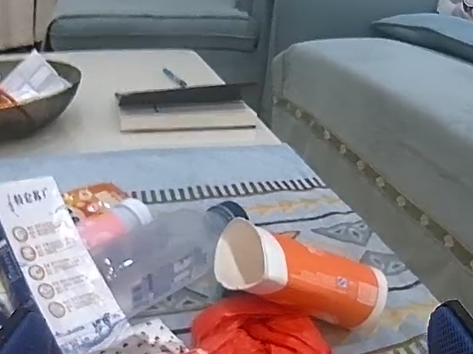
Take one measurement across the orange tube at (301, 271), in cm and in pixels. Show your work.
Actual size ≈ 4.3 cm
Endpoints: (290, 306), (310, 246)
Size in the image = √((310 - 290)² + (306 - 246)²) = 63 px
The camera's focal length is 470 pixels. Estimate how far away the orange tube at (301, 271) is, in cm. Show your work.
Distance from the camera = focal length × actual size / size in the image = 470 × 4.3 / 63 = 32.1 cm
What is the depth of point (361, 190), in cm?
113.1
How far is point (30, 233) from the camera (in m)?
0.297
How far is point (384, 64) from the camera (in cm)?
115.0
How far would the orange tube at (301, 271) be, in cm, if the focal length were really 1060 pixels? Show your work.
Distance from the camera = focal length × actual size / size in the image = 1060 × 4.3 / 63 = 72.3 cm
